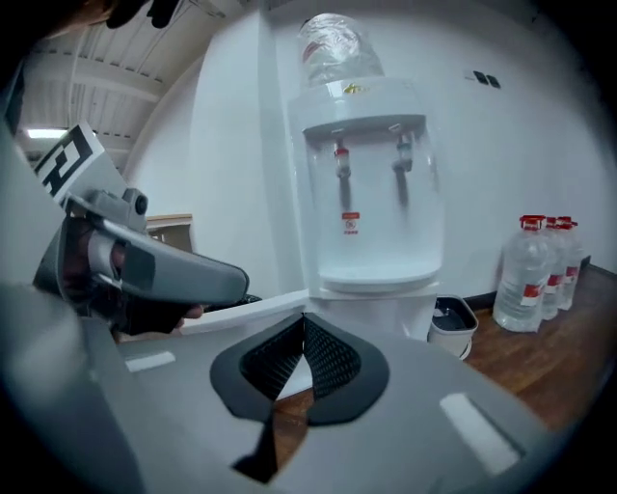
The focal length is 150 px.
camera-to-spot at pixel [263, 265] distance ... 55.9 centimeters
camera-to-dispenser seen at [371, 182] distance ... 25.1 centimeters
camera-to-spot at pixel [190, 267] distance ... 6.7 centimeters
